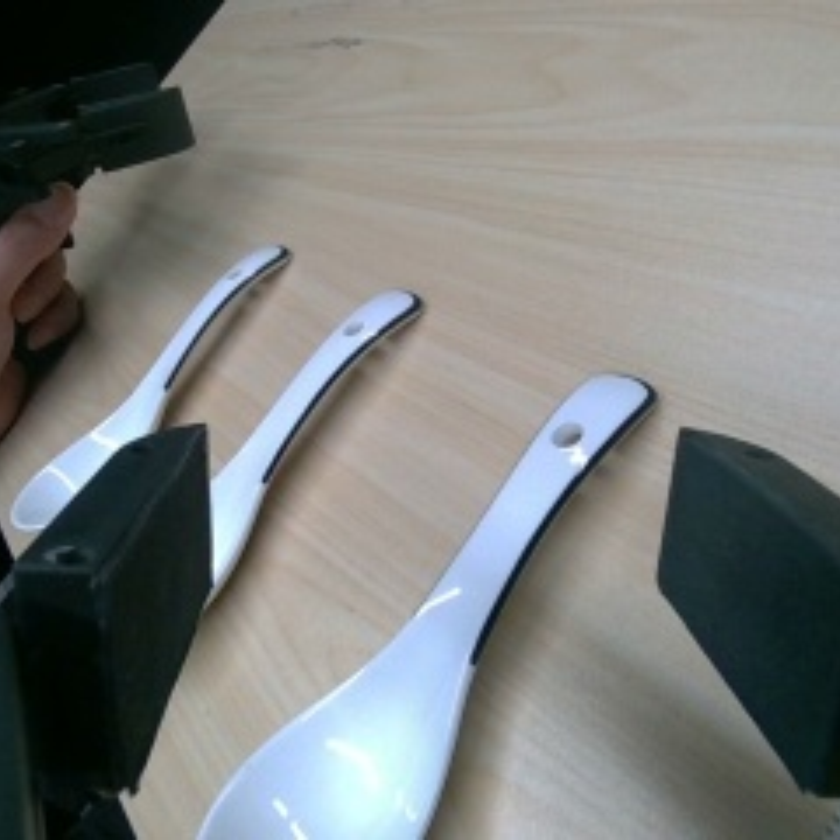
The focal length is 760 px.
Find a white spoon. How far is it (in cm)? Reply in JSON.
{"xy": [36, 495], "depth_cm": 26.1}
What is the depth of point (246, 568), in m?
0.209
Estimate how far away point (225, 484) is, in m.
0.216
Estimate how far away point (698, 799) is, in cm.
12.0
